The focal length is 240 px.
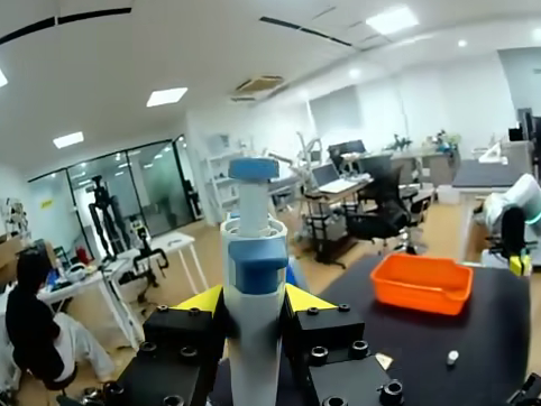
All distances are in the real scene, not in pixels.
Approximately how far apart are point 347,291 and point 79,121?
4183 mm

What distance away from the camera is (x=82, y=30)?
1052mm

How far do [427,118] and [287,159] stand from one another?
344.1cm

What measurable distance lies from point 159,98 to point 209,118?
5.229 feet

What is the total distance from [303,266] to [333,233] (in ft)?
1.886

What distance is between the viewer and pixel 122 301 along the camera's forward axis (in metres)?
1.455

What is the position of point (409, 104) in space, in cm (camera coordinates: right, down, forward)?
(301.7, -206.7, 418.8)

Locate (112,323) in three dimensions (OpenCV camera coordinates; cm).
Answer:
(-163.5, 130.2, 187.9)

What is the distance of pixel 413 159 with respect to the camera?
3.545 m

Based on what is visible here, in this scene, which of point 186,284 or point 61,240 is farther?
point 61,240

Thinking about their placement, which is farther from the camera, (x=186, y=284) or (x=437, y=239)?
(x=186, y=284)

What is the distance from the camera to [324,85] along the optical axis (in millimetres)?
4829

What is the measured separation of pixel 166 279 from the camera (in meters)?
2.848

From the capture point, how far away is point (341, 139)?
589.1 cm

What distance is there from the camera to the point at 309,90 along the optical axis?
503.5 cm

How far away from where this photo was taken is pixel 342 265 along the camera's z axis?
89.46 inches

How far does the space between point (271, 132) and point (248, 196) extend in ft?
19.438

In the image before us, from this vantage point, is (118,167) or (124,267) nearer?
(124,267)

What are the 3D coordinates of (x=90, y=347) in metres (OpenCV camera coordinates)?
(-1.215, 1.020, 1.064)

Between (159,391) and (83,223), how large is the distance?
6010 mm

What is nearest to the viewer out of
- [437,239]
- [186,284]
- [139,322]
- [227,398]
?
[227,398]

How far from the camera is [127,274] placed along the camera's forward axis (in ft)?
8.847

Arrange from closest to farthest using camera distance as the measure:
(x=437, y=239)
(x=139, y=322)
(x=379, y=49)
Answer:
(x=139, y=322)
(x=437, y=239)
(x=379, y=49)
